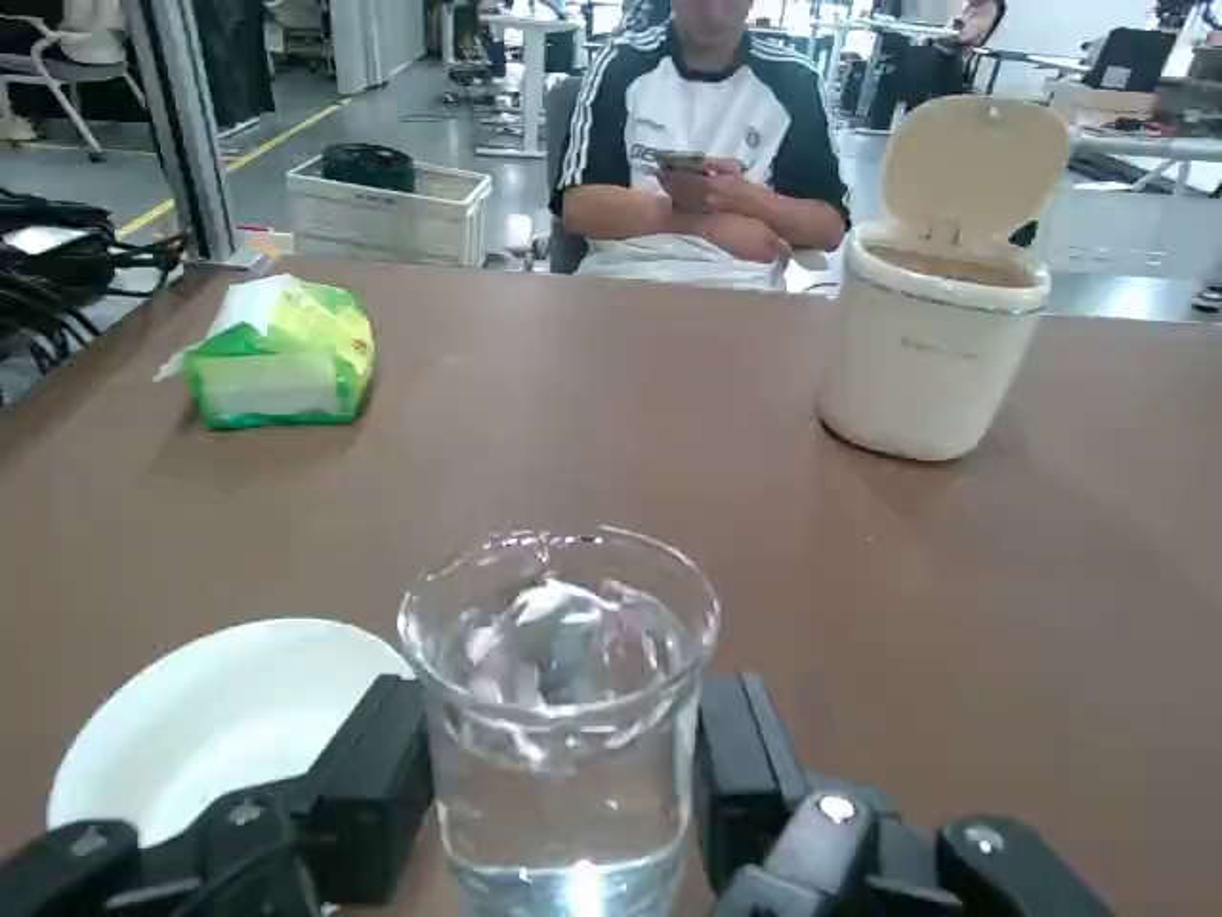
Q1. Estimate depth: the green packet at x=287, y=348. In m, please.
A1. I'd estimate 0.478 m.

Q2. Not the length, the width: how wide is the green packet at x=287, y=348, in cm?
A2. Around 12.8 cm across.

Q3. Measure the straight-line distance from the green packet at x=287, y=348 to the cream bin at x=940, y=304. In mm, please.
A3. The distance is about 417 mm.

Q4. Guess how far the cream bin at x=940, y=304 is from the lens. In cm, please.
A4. Close to 45.8 cm.

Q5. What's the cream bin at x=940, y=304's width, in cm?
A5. It's about 12.4 cm across.

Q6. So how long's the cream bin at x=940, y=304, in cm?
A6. Around 23.4 cm, longest side.

